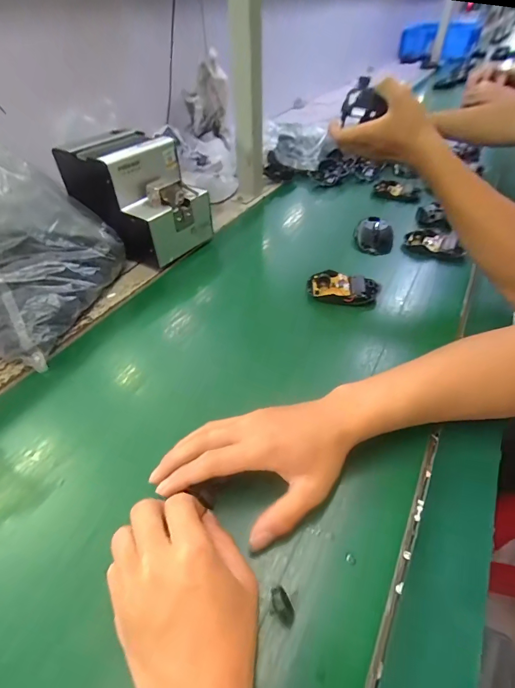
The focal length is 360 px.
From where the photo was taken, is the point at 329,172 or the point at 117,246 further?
the point at 329,172

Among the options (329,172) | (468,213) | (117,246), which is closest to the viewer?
(468,213)

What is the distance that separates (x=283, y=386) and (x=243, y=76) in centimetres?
51.3

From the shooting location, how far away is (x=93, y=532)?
0.531 meters

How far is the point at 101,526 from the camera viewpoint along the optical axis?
1.761 feet

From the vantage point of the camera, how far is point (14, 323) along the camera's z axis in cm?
39.6

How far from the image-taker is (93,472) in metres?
0.544

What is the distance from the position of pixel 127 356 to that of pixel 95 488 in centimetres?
20.5

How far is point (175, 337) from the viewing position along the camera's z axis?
542 mm

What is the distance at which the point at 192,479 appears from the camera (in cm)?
26.8

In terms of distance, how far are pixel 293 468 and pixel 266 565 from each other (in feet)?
0.233

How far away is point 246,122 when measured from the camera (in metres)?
0.645

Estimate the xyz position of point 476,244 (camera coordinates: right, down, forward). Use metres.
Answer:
(0.258, -0.118, 0.427)

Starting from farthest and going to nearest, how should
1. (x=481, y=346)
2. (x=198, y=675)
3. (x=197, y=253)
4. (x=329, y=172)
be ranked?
(x=329, y=172)
(x=197, y=253)
(x=481, y=346)
(x=198, y=675)

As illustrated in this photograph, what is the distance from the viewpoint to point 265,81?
2.425 meters

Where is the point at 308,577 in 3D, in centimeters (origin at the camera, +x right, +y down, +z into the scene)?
(3.8, 17.1, 26.5)

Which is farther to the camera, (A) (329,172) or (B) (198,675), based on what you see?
(A) (329,172)

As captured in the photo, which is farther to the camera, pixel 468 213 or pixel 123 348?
pixel 123 348

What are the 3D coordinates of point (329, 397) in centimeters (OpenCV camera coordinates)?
(6.4, 4.7, 31.7)

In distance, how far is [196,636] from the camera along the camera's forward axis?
19.4cm

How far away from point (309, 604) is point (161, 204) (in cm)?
49.7

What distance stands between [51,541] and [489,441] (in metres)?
0.555

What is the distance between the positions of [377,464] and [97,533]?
0.433m
